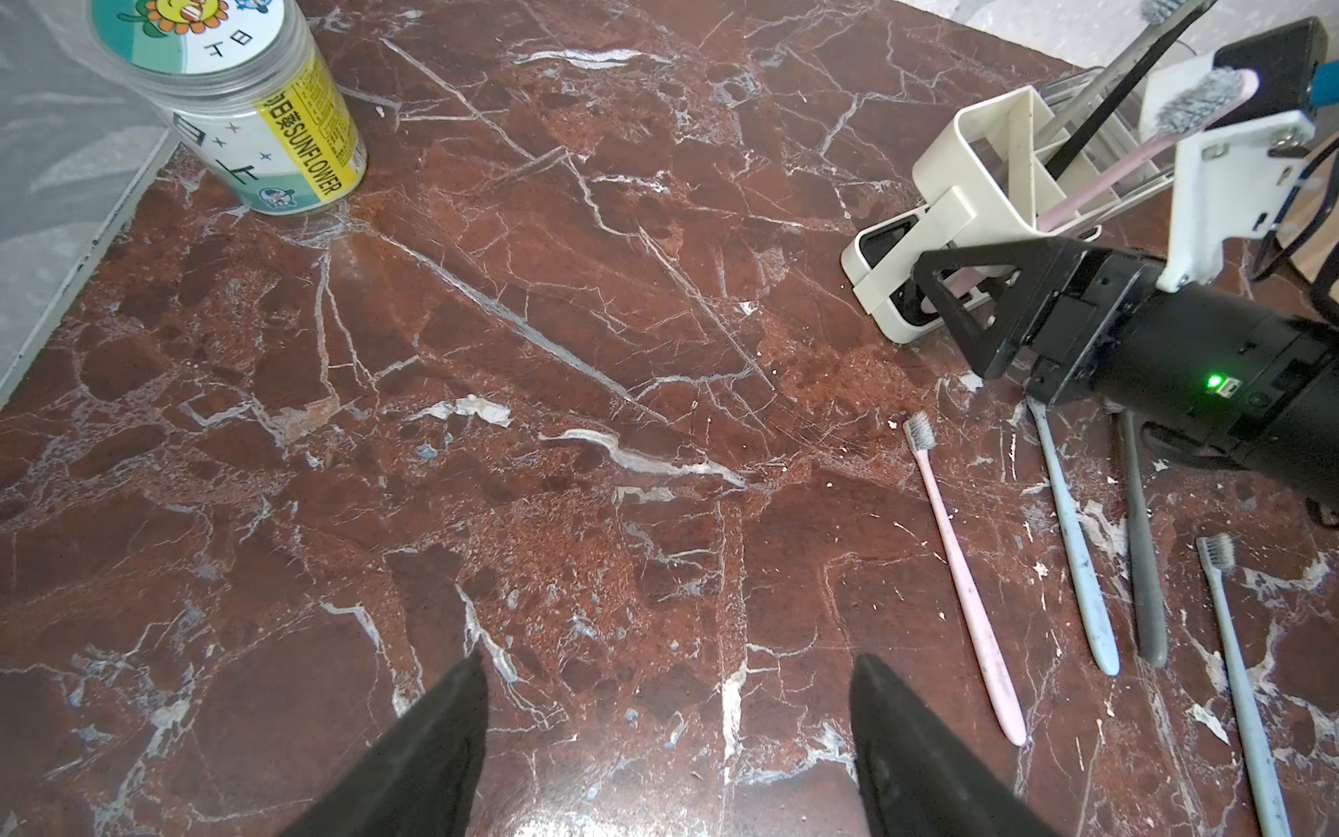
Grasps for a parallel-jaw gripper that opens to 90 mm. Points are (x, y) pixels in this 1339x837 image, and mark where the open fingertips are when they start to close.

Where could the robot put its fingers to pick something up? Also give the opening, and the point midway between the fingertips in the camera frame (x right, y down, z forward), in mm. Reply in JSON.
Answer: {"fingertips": [[934, 573], [976, 564]], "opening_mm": 31, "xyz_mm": [182, 90, 295]}

